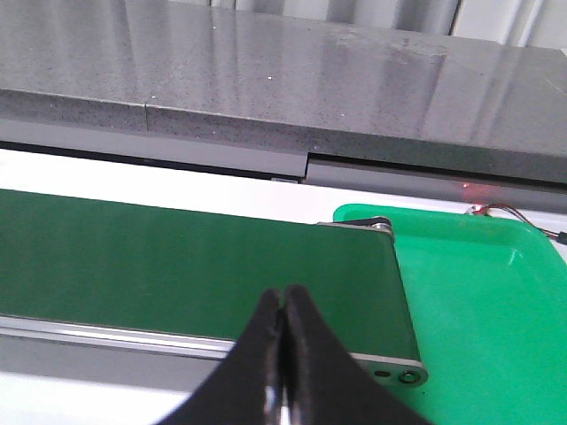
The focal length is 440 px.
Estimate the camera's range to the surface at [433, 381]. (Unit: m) 0.385 meters.
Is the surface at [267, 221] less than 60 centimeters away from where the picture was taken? Yep.
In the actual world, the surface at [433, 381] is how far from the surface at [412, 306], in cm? 8.6 centimeters.
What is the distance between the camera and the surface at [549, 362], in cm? 41.2 centimeters.
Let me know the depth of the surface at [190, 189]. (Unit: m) 0.587 meters.
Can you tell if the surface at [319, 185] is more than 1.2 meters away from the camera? Nope.
